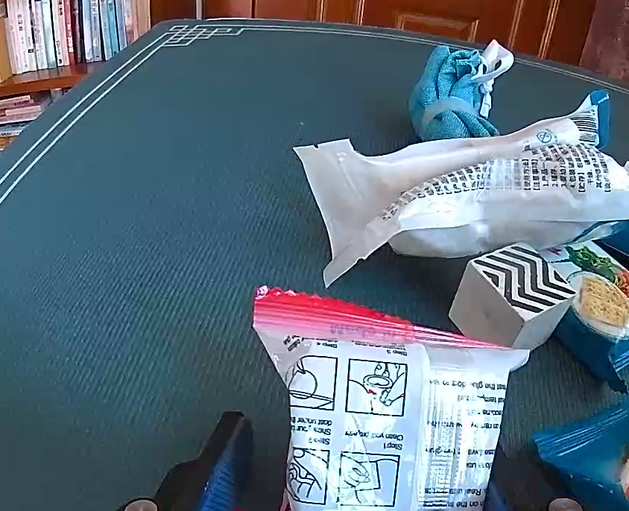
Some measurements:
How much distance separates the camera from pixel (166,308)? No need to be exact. approx. 0.17 metres
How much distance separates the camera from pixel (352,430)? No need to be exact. approx. 0.08 metres
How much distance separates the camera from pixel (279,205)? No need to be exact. approx. 0.22 metres
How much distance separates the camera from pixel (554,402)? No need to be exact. approx. 0.14 metres
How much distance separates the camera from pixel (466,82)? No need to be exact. approx. 0.23 metres
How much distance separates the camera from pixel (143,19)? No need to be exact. approx. 0.72 metres
